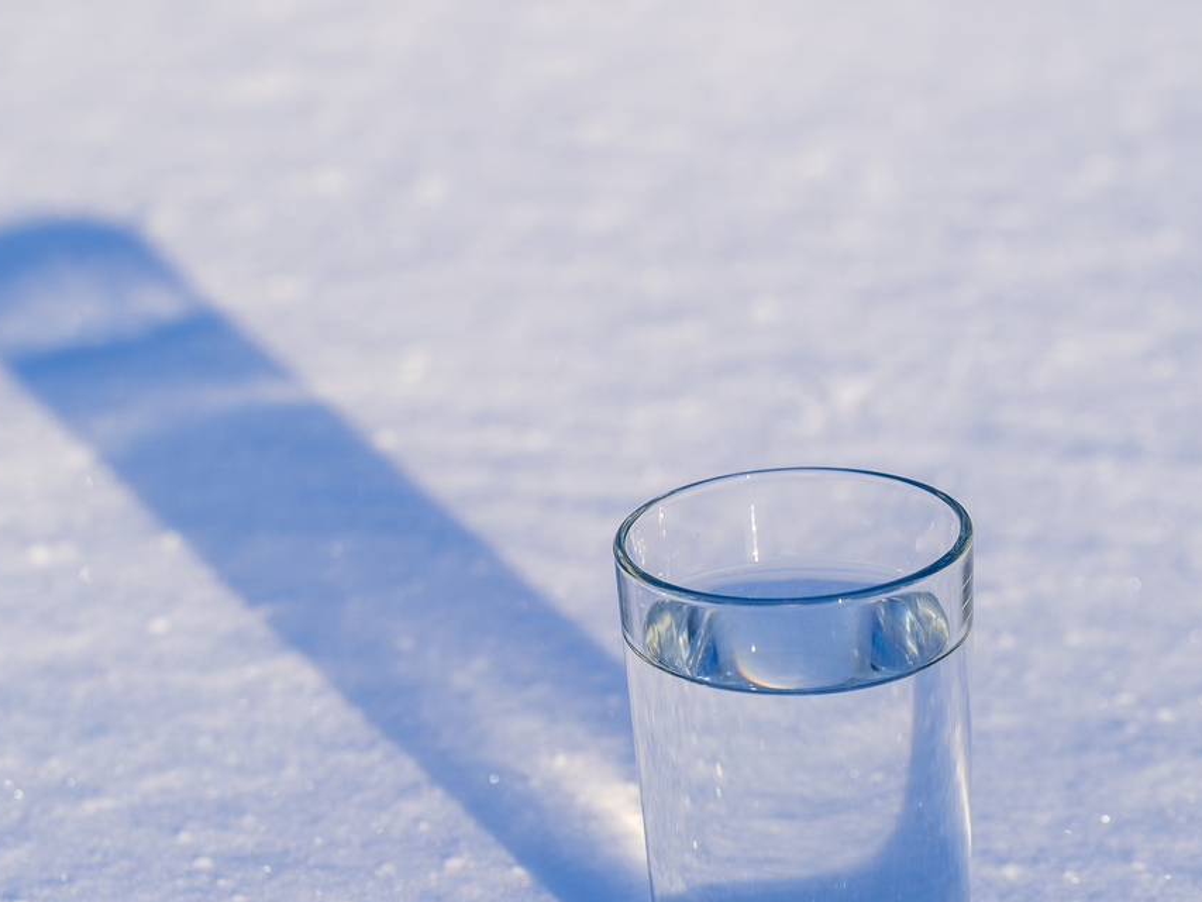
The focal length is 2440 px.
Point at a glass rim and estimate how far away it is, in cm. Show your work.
Pixel: (798, 601)
Edges: (613, 551), (974, 534)
Apparent size = sqrt((974 - 613)^2 + (551 - 534)^2) = 361 px
True size ≈ 6.9 cm
Distance = focal length * true size / apparent size = 2440 * 6.9 / 361 = 46.6 cm
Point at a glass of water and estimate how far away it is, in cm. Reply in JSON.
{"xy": [805, 754], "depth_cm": 46.9}
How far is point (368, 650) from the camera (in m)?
0.674
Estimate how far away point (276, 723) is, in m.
0.640
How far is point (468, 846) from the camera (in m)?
0.581
